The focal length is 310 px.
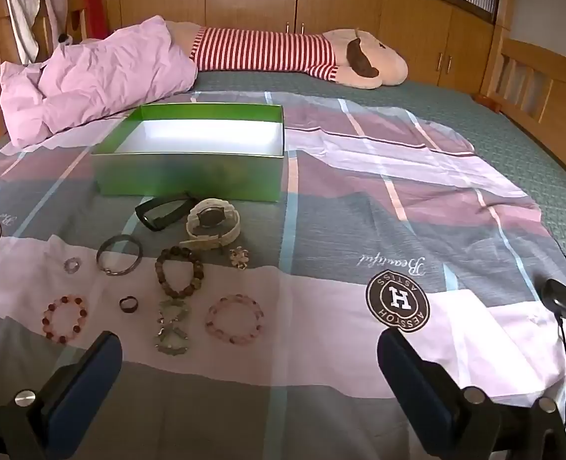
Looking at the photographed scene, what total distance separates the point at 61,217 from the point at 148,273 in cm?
19.5

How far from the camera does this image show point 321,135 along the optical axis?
0.609m

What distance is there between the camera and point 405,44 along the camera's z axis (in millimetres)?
1165

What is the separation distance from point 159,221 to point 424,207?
39.6cm

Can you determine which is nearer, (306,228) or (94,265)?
(94,265)

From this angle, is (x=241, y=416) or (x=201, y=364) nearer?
(x=241, y=416)

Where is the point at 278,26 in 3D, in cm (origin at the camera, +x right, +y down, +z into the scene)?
(0.5, -87.4, 110.6)

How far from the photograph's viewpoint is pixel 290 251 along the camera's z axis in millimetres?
359

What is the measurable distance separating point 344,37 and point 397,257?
0.983 meters

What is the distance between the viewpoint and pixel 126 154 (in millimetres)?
360

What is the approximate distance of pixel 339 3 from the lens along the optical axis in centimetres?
104.1

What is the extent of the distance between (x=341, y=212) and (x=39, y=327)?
0.405m

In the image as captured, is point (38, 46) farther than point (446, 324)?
Yes

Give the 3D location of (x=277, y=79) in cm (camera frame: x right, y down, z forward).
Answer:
(-0.9, -50.3, 93.5)

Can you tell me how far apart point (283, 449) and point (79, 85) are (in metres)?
0.818

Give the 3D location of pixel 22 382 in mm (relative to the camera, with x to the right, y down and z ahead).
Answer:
(-247, 146, 185)

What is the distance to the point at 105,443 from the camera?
0.171 meters

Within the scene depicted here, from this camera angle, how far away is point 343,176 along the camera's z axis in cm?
49.2

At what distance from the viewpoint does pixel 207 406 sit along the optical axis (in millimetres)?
216

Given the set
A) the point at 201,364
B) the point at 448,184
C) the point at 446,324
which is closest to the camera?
the point at 201,364

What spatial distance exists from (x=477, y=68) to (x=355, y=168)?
4.541 ft

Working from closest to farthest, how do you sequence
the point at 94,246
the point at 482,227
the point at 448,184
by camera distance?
the point at 94,246, the point at 482,227, the point at 448,184

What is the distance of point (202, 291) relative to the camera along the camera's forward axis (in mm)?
304
